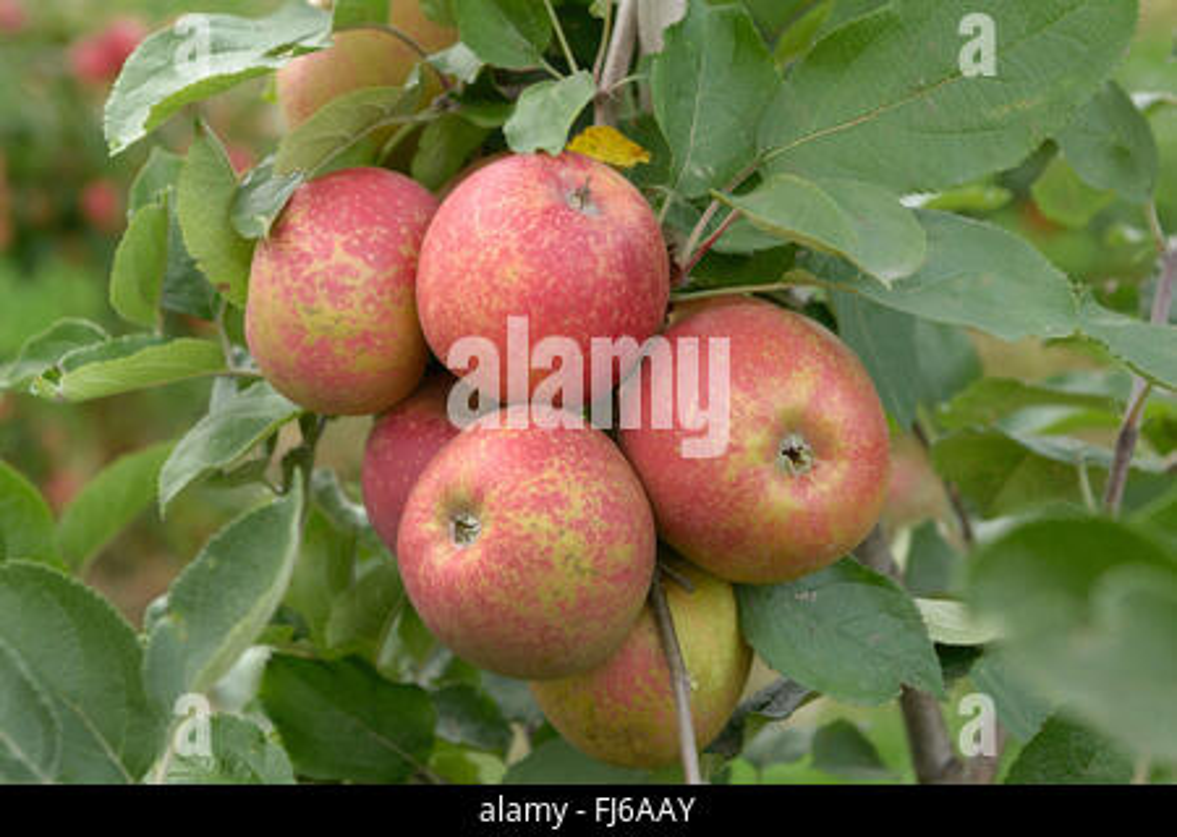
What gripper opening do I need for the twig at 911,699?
Roughly 10 millimetres
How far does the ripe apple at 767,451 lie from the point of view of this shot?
Roughly 467 millimetres
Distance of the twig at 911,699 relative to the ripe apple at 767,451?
Roughly 176 millimetres
